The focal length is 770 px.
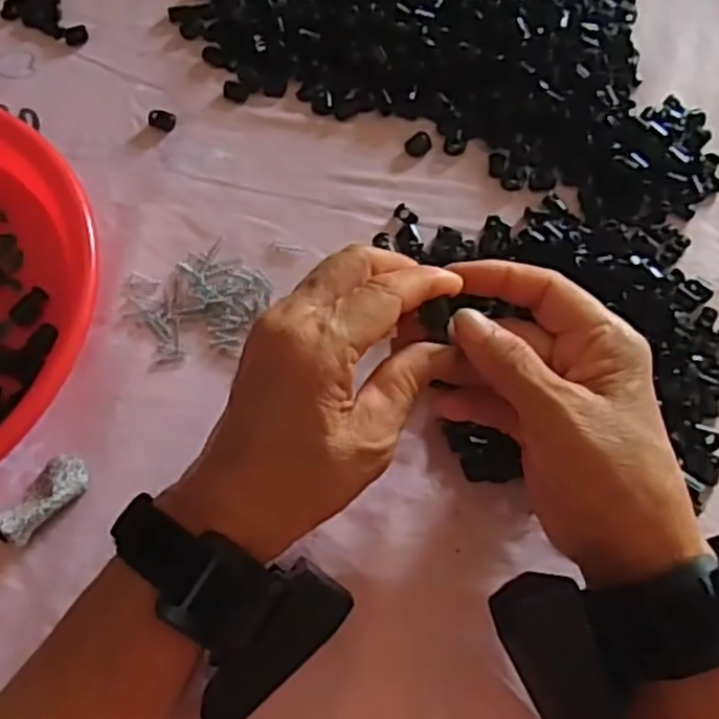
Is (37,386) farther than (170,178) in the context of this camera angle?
No

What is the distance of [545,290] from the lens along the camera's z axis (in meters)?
0.334

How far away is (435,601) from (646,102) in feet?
1.068

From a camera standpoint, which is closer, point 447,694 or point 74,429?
point 447,694

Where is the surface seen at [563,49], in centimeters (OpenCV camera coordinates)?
(12.4, -19.0, 45.8)

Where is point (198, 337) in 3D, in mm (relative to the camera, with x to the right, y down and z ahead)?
(-85, -12, 403)

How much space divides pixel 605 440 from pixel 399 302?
0.095m

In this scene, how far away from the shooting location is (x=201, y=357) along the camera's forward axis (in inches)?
15.70

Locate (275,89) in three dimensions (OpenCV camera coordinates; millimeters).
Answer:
(-52, -169, 467)

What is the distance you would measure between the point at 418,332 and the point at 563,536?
10.5 cm

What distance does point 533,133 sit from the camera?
1.492 ft

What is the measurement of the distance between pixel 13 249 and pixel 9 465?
0.122m

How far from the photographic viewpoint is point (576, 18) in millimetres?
463

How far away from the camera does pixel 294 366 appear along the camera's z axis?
0.286 meters

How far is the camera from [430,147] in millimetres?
454

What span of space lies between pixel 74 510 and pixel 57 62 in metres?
0.286

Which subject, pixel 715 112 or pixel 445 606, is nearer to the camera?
pixel 445 606

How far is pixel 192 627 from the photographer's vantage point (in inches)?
11.26

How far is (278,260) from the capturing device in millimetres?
425

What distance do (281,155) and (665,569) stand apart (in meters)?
0.302

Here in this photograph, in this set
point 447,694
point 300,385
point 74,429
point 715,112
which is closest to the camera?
point 300,385

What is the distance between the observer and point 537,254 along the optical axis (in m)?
0.414

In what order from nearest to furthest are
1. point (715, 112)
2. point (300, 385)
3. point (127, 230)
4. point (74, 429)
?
point (300, 385), point (74, 429), point (127, 230), point (715, 112)
